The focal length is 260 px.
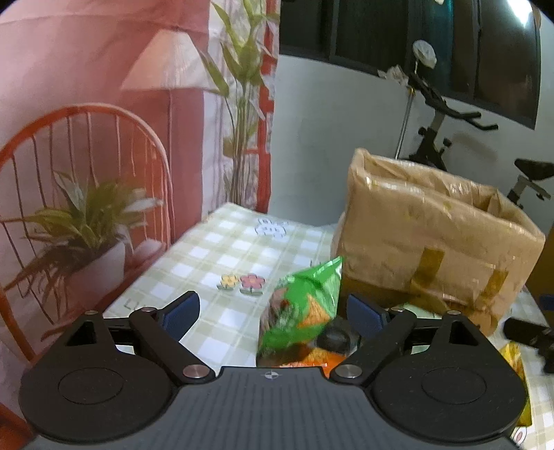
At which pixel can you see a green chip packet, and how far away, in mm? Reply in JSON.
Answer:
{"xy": [301, 312], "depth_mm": 249}

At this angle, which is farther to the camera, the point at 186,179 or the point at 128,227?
the point at 186,179

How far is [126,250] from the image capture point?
42.7cm

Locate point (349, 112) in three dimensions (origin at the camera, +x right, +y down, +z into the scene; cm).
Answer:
(42.8, -67.7, 128.3)

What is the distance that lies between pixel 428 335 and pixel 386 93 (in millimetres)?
1672

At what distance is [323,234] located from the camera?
58.8 cm

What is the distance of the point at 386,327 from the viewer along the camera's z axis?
0.082m

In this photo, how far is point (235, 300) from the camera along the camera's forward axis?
1.299 ft

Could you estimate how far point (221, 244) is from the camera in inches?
20.69

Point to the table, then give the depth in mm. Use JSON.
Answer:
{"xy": [222, 256], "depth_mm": 488}

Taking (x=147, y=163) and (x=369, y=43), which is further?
(x=369, y=43)

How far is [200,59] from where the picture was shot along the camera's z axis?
436mm

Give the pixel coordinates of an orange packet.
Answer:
(312, 363)

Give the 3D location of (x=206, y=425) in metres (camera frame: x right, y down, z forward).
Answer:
(-0.013, 0.039, 0.042)

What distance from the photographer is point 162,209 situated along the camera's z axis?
0.496 metres

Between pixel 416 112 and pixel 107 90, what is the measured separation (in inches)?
69.51

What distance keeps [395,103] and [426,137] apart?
1.294 ft

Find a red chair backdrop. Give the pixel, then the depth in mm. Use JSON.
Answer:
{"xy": [80, 173], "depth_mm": 293}

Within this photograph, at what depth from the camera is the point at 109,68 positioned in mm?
266

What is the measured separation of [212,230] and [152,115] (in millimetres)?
281

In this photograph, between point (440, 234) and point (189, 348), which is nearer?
point (440, 234)
